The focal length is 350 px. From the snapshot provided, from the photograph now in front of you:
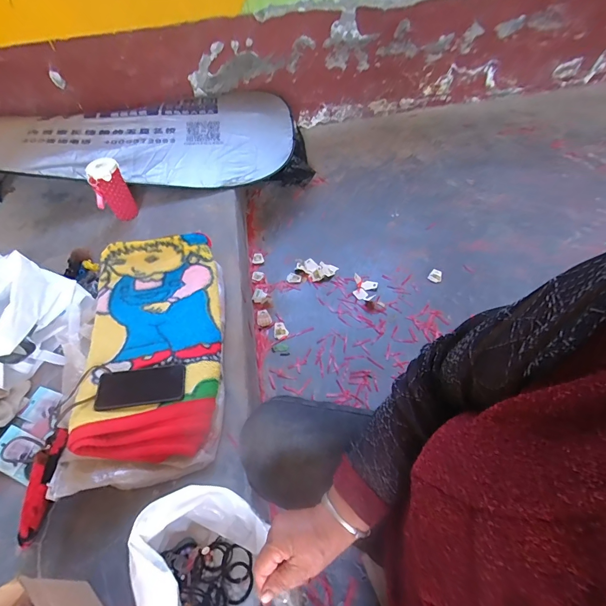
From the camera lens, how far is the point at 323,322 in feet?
3.693

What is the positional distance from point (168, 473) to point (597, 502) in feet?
2.165

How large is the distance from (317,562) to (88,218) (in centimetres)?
132.0

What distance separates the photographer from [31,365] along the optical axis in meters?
0.845

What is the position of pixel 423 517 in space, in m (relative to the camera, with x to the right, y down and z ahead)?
(0.101, 0.180, 0.293)

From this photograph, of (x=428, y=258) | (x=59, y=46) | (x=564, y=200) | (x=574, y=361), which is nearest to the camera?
(x=574, y=361)

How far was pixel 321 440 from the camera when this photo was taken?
0.475 metres

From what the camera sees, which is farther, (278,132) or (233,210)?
(278,132)

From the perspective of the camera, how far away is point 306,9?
1694 mm

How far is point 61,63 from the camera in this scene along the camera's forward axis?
5.393 feet

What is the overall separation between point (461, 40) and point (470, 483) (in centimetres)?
229.4

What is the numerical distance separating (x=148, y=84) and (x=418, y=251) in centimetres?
162.3

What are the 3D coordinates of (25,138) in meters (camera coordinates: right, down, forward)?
(-1.099, -0.650, 1.384)

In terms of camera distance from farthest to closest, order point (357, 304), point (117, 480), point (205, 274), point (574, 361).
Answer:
1. point (357, 304)
2. point (205, 274)
3. point (117, 480)
4. point (574, 361)

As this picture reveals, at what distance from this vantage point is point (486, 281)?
3.984 ft

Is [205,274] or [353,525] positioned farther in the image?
[205,274]

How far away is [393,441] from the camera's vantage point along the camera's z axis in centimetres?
40.1

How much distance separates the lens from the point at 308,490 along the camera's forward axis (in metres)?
0.462

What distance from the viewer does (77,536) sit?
603 millimetres

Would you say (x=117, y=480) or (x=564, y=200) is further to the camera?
(x=564, y=200)

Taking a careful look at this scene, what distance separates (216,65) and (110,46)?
1.597ft

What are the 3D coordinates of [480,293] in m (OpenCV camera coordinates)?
(0.600, -0.031, 1.180)

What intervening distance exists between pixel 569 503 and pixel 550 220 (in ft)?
4.840
